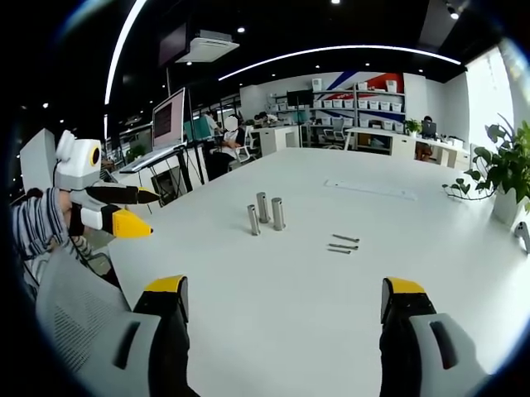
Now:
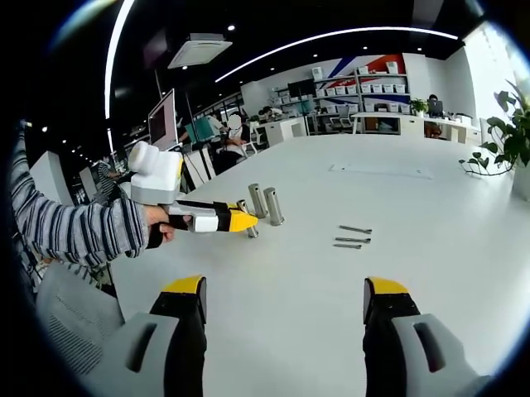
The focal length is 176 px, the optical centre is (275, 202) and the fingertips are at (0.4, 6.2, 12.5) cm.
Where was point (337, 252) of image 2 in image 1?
[330, 255]
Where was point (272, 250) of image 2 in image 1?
[276, 250]
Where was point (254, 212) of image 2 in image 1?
[259, 217]
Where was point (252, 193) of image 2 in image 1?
[259, 200]
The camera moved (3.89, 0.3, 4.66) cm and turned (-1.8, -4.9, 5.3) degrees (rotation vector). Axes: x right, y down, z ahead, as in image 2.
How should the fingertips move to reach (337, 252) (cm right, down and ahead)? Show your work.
Match in image 1: (330, 255)
Lens distortion: too large to triangulate
Estimated depth ≈ 21.6 cm
Right of the camera ≈ 8.1 cm
Down from the camera ≈ 6.7 cm
From the fingertips = (right, down, depth) - fingertips = (8.1, 6.7, 21.6) - (0.4, 6.2, 12.5) = (7.7, 0.5, 9.1) cm
Would the fingertips close on that exact spot? no
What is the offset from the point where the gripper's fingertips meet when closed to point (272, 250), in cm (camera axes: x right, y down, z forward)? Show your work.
Match in image 1: (276, 250)
Lens distortion: small
With the camera's turn undone = (276, 250) rotated by (1.8, 4.9, -5.3) degrees = (295, 243)
Disparity in x = 295 - 272 = 23 px
Pixels from centre = 295 - 275 = 20 px
Depth = (focal length · move right - pixels from centre · move ahead) / disparity = (176 · 3.89 - 20 · 4.66) / 23 = (684.64 - 93.2) / 23 = 591.44 / 23 = 25.7 cm
Right of the camera ≈ -0.4 cm
Down from the camera ≈ 7.2 cm
From the fingertips = (right, down, depth) - fingertips = (-0.4, 7.2, 25.7) - (0.4, 6.2, 12.5) = (-0.8, 1.0, 13.2) cm
Would the fingertips close on that exact spot? no
